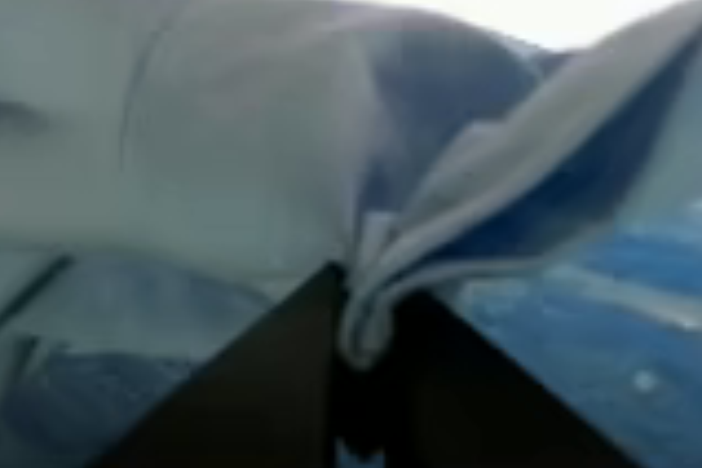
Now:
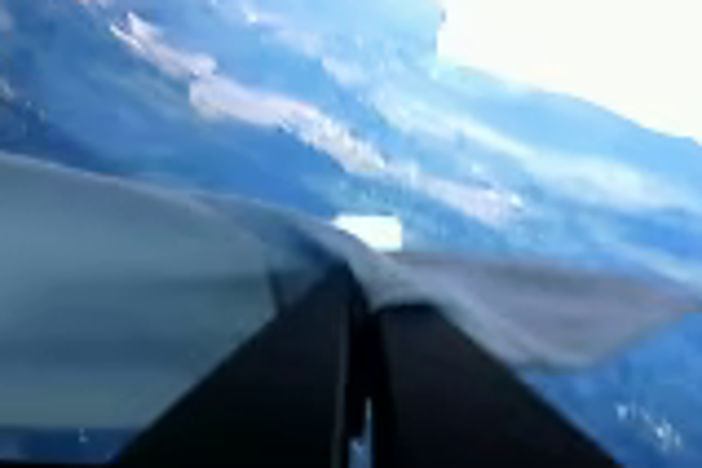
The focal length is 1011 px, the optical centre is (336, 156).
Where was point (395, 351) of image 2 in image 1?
on the gripper
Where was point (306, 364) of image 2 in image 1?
on the gripper
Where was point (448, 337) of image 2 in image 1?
on the gripper
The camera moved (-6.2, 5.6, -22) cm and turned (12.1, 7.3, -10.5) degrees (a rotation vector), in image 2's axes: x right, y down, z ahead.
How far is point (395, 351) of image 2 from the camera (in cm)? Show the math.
In image 1: it moves with the camera, so can't triangulate
Depth: about 15.2 cm
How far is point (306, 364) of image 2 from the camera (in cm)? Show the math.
In image 1: it moves with the camera, so can't triangulate
Depth: about 14.5 cm
